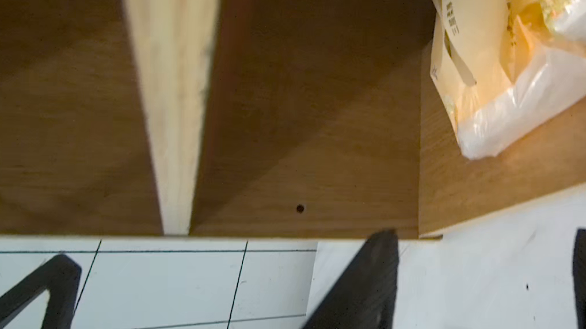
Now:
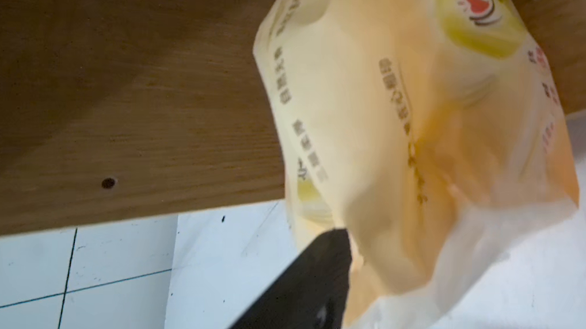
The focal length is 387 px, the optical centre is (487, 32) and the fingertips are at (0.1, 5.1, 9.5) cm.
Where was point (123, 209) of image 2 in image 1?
[308, 230]
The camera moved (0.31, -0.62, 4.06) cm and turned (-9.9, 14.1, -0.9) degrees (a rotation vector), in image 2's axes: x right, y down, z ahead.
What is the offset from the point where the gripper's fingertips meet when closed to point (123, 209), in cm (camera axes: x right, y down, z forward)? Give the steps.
In image 1: (308, 230)
Lens distortion: small
With the camera's turn undone = (308, 230) rotated by (9.9, -14.1, 0.9) degrees = (192, 171)
Shift in x = 192 - 123 = 69 px
Pixels from centre = 192 - 487 = -295 px
Depth = (focal length * move right - pixels from centre * move ahead) / shift = (387 * 0.31 - (-295) * 4.06) / 69 = (119.97 - (-1197.7)) / 69 = 1317.67 / 69 = 19.1 cm
Right of the camera: about -18.0 cm
Down from the camera: about 8.2 cm
Offset = (right, down, depth) - fingertips = (-18.0, 8.2, 19.1) - (0.1, 5.1, 9.5) = (-18.1, 3.1, 9.6) cm
If I closed now, would that point be between the fingertips? no
